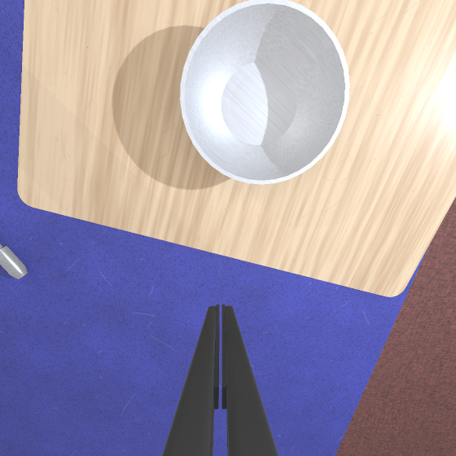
Check: the bowl at (265, 91) lies to the left of the end effector?
A: Yes
B: No

B

Check: the plug at (11, 263) lies to the left of the end effector?
A: Yes
B: No

A

Check: the spot at (365, 269) lies to the left of the end effector?
A: No
B: Yes

A

Check: the spot at (164, 197) lies to the left of the end effector?
A: Yes
B: No

A

